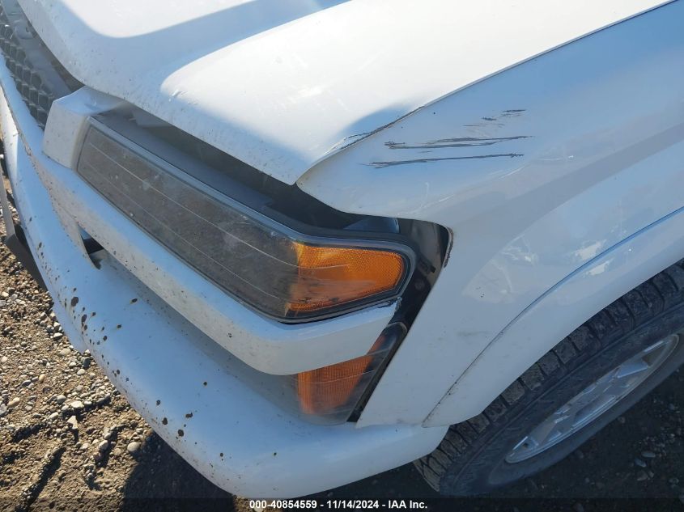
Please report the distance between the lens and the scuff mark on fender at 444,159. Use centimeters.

The z-distance from the camera to the scuff mark on fender at 444,159 is 107.9cm.

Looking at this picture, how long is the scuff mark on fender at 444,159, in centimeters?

Measured along its longest side, the scuff mark on fender at 444,159 is about 18.8cm.

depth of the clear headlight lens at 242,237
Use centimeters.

Along the camera's viewing axis, the clear headlight lens at 242,237 is 113.3cm out.

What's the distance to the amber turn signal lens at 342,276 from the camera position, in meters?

In this image, the depth of the amber turn signal lens at 342,276 is roughly 1.110m.

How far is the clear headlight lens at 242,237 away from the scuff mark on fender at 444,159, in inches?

Measured in 3D, the distance from the clear headlight lens at 242,237 to the scuff mark on fender at 444,159 is 10.9in.

